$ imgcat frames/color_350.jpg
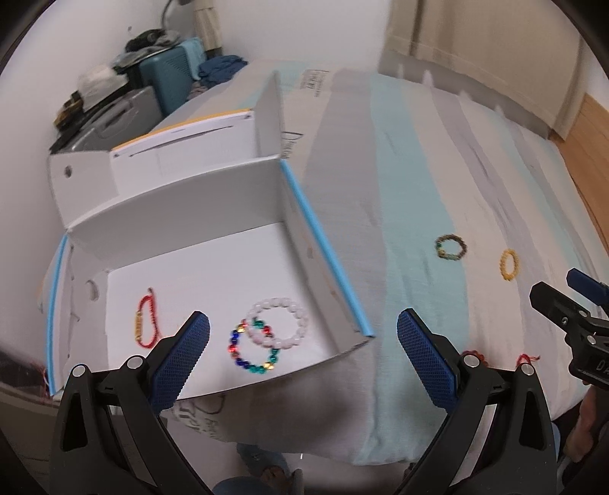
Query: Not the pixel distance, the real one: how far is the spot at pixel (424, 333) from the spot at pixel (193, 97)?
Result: 1136 mm.
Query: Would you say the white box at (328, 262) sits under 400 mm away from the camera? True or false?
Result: True.
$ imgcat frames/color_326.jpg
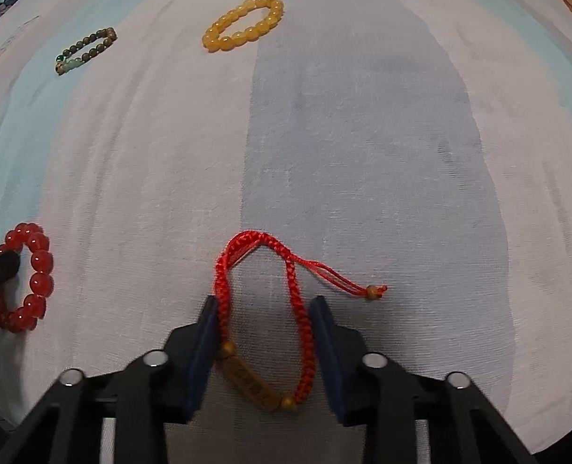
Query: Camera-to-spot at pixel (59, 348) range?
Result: 111 mm.
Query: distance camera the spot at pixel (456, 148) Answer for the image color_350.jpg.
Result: 561 mm.
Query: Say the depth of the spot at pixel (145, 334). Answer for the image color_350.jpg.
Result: 254 mm.
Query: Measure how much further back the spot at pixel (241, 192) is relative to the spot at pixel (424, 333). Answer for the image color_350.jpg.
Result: 209 mm.
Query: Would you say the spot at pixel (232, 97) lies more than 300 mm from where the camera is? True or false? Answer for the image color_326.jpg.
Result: False.
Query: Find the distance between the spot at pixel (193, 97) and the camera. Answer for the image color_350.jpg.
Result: 790 mm.
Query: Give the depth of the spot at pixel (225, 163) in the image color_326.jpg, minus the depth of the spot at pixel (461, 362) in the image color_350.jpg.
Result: 78 mm.
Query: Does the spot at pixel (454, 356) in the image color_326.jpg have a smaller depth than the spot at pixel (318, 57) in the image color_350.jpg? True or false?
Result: True.
